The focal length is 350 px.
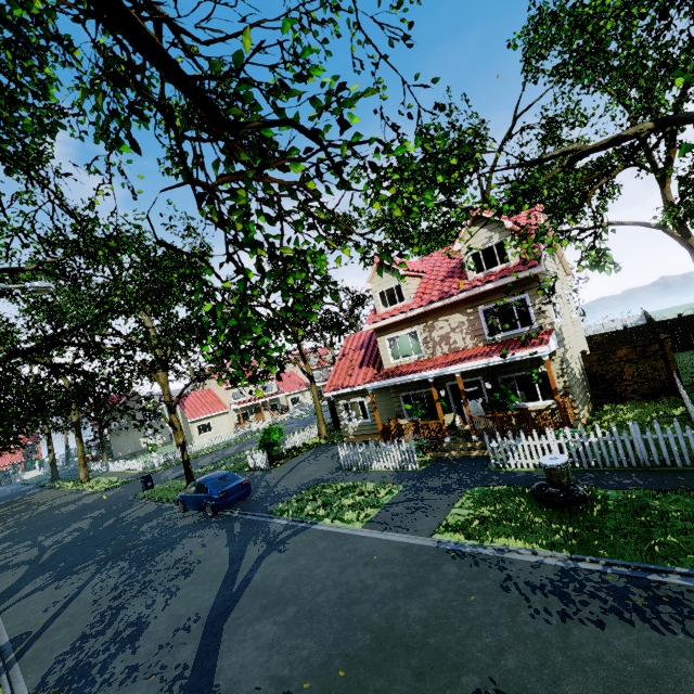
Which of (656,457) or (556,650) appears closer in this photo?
(556,650)

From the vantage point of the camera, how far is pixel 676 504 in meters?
7.27

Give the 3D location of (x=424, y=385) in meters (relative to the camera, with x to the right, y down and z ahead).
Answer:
(3.78, 1.88, 16.91)

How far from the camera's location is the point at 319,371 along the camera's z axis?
58906mm

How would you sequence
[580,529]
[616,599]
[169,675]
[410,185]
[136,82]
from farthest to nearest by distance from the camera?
[580,529]
[169,675]
[616,599]
[410,185]
[136,82]

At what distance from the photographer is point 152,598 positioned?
9.08m

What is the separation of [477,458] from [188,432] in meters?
39.2

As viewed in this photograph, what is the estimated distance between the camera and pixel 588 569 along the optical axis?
6.24 meters

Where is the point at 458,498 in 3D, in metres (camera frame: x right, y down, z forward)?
(3.25, 4.43, 10.16)

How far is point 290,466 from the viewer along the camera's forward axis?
19.2 m

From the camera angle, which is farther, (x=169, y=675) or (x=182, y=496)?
(x=182, y=496)

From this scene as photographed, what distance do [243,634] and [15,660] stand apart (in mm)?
5820

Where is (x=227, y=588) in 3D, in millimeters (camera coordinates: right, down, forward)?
(-2978, 5997, 8625)

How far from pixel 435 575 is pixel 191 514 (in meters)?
12.6

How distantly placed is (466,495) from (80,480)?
41013 mm

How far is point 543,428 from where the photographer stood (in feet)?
42.5

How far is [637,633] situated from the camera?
15.7ft

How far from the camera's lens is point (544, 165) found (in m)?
30.4

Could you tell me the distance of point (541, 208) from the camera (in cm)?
1623

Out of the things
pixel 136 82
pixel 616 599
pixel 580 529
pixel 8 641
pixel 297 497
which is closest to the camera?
pixel 136 82

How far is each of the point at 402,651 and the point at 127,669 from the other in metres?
5.40

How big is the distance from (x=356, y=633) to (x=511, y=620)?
8.53 feet

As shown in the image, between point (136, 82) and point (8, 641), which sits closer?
point (136, 82)
